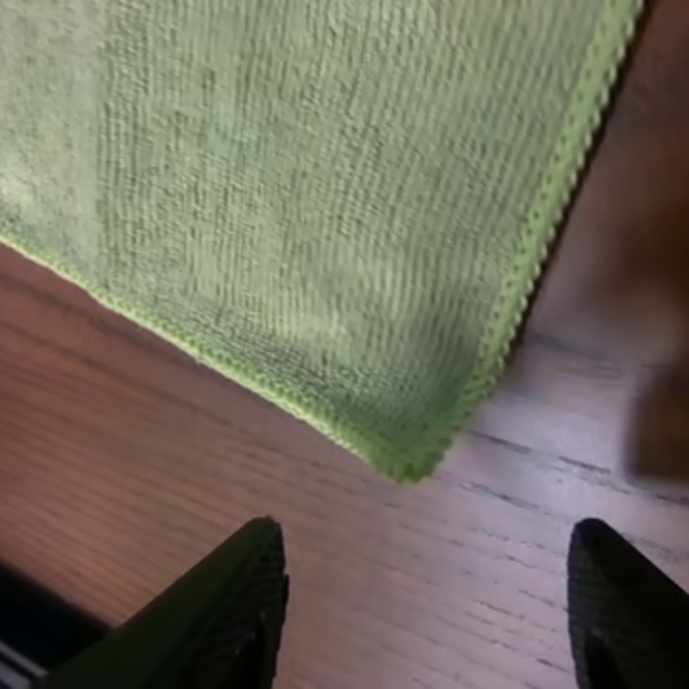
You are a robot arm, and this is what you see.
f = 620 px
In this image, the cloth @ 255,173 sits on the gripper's left.
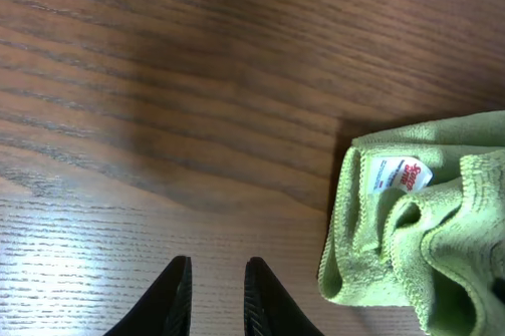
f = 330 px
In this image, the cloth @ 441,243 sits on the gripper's right.
